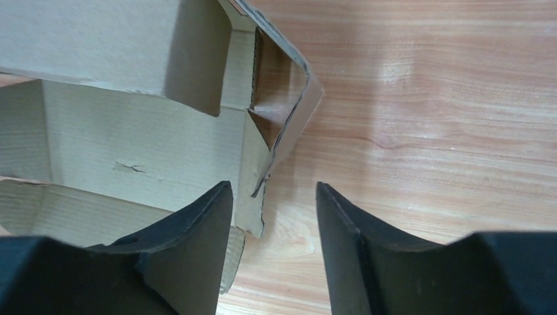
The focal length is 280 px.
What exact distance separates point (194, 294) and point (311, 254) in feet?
0.448

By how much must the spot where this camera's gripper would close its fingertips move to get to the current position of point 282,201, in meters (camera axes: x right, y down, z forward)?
(0.011, 0.015, 0.051)

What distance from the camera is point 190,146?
207 mm

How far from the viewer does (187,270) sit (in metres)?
0.076

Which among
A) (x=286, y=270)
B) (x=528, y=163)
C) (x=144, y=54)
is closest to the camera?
(x=144, y=54)

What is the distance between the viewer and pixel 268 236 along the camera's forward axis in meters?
0.210

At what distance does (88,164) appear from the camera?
233 mm

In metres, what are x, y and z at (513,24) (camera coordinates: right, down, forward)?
(0.124, -0.069, 0.146)

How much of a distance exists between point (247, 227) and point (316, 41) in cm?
13.8

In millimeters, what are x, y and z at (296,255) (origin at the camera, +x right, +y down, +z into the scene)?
(16, 74, 208)

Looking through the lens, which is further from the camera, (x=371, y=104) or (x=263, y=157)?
(x=263, y=157)

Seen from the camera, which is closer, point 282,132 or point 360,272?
point 360,272

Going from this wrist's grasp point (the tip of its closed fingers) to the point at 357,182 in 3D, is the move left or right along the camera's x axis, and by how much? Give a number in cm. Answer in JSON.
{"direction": "right", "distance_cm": 6.0}

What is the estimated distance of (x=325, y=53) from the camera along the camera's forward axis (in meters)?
0.170

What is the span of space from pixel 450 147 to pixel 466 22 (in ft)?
0.226

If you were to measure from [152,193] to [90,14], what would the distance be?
0.496 feet

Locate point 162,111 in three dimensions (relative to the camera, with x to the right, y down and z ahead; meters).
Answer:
(-0.082, -0.032, 0.205)

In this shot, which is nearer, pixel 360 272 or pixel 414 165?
pixel 360 272

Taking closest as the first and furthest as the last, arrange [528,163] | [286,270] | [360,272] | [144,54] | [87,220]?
[360,272], [144,54], [528,163], [286,270], [87,220]

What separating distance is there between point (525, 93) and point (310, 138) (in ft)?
0.395

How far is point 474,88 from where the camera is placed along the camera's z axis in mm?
157

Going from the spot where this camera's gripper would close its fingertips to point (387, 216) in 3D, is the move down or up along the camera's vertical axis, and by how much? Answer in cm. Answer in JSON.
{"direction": "down", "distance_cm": 2.2}

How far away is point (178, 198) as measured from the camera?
8.68 inches

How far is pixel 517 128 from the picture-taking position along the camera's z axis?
0.156 m

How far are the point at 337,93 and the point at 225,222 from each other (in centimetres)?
10.3

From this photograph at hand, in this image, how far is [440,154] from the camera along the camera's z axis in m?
0.169

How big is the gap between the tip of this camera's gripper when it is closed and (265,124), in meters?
0.056
